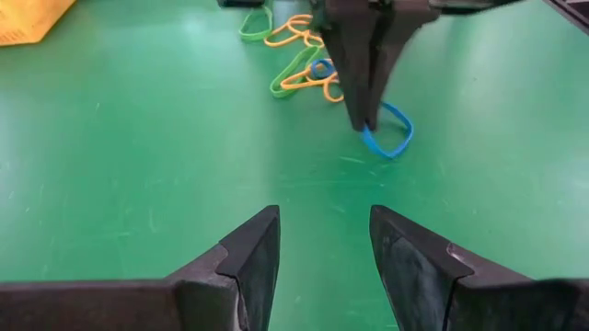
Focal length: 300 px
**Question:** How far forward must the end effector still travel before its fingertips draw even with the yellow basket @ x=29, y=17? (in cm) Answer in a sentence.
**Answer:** To be level with the yellow basket @ x=29, y=17, the gripper must still advance 28.5 cm.

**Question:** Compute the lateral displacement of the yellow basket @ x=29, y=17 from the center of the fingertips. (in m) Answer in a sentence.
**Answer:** I need to move sideways to line up with the yellow basket @ x=29, y=17, and the move is 0.321 m left.

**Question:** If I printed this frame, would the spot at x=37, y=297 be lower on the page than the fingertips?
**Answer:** Yes.

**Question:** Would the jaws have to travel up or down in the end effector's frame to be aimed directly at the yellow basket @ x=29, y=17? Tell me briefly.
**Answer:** Move up.

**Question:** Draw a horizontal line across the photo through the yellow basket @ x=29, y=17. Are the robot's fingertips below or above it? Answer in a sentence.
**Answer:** In the photo, the robot's fingertips are below the yellow basket @ x=29, y=17.

